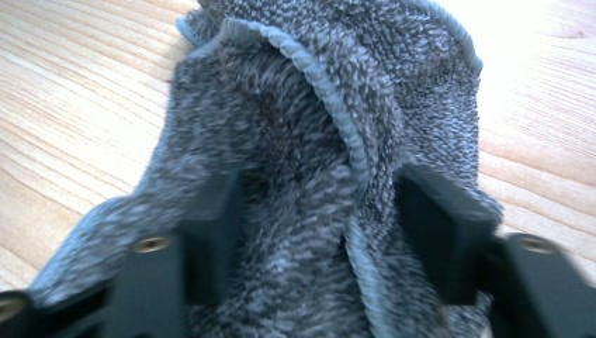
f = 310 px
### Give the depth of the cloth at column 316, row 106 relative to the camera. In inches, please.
Approximately 3.6 in

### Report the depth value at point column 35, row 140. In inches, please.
Approximately 4.8 in

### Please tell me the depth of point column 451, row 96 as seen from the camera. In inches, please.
Approximately 5.1 in

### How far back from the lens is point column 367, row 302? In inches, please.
Approximately 3.3 in

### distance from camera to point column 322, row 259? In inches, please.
Approximately 3.4 in

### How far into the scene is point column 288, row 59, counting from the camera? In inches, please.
Approximately 3.7 in

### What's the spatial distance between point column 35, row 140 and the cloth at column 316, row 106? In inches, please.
Approximately 4.6 in

